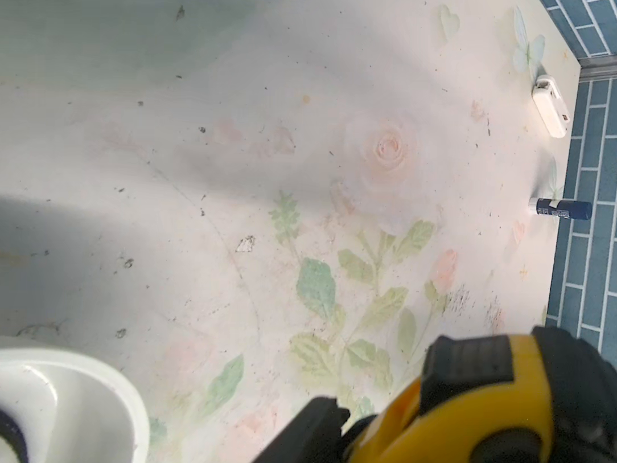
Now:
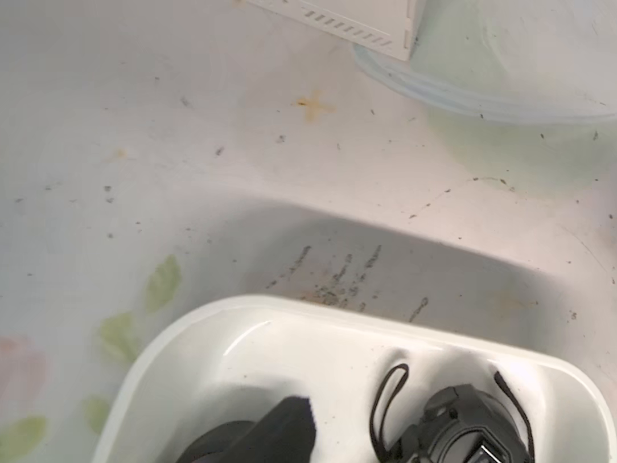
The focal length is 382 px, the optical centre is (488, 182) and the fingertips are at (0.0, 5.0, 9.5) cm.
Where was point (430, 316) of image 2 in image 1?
out of view
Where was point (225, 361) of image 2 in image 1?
out of view
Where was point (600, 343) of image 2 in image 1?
[177, 291]
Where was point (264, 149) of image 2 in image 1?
out of view
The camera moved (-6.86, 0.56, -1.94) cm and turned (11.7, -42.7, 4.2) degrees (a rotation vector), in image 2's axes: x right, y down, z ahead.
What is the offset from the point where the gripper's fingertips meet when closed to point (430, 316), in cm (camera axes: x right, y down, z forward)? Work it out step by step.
Match in image 1: out of view, so can't triangulate
Depth by eye ≈ 26.3 cm
Right of the camera ≈ -4.0 cm
Down from the camera ≈ 8.6 cm
Offset = (right, down, depth) − fingertips = (-4.0, 8.6, 26.3) − (0.0, 5.0, 9.5) = (-4.0, 3.6, 16.8) cm
Would the fingertips close on that exact spot? no
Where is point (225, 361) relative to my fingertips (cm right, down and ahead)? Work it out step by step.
Match in image 1: out of view, so can't triangulate
Depth by eye ≈ 22.6 cm
Right of the camera ≈ -15.5 cm
Down from the camera ≈ 9.9 cm
Offset = (right, down, depth) − fingertips = (-15.5, 9.9, 22.6) − (0.0, 5.0, 9.5) = (-15.5, 4.9, 13.1) cm
Would the fingertips close on that exact spot? no
